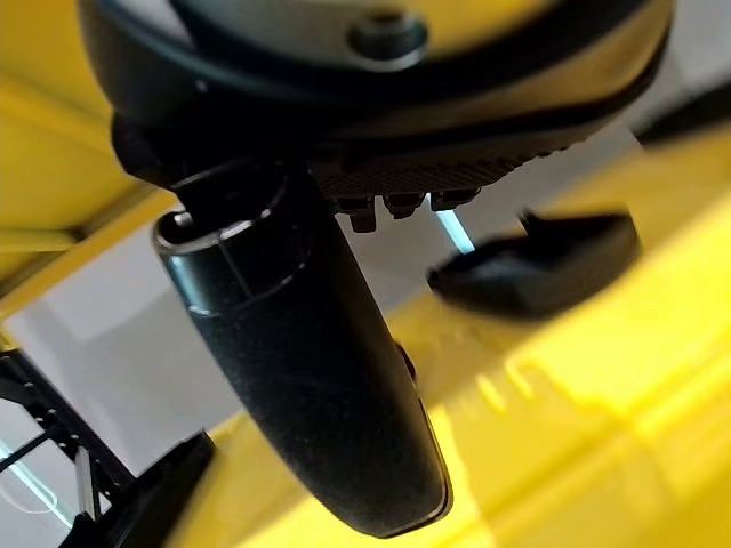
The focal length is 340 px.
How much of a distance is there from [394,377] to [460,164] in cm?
4.7

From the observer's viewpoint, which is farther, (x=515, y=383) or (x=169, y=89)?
(x=515, y=383)

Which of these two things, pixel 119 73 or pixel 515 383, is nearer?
pixel 119 73

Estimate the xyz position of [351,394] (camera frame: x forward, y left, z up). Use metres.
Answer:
(0.071, 0.002, -0.023)

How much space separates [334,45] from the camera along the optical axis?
4.7cm

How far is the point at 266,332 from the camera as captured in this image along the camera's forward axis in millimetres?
64

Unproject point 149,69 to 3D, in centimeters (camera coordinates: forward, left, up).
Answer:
(4.9, 3.0, 3.0)

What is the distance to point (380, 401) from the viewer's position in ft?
0.248

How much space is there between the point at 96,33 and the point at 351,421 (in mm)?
78

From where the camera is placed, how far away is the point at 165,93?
5.1 centimetres

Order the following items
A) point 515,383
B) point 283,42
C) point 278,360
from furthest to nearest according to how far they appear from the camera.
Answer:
point 515,383, point 278,360, point 283,42

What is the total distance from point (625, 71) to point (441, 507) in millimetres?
106

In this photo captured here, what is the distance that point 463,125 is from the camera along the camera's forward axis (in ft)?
0.181

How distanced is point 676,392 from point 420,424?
0.607 feet

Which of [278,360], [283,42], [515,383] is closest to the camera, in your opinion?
[283,42]

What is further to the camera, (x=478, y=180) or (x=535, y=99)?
(x=478, y=180)

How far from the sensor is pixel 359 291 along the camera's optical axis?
0.240 feet

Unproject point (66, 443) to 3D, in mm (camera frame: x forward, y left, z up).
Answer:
(581, 501, -272)

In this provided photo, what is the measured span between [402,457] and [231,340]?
0.163 feet

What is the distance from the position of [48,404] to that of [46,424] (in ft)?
0.118

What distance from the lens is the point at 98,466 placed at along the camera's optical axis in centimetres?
58.1

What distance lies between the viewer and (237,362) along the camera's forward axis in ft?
0.221

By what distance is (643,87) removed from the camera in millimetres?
54
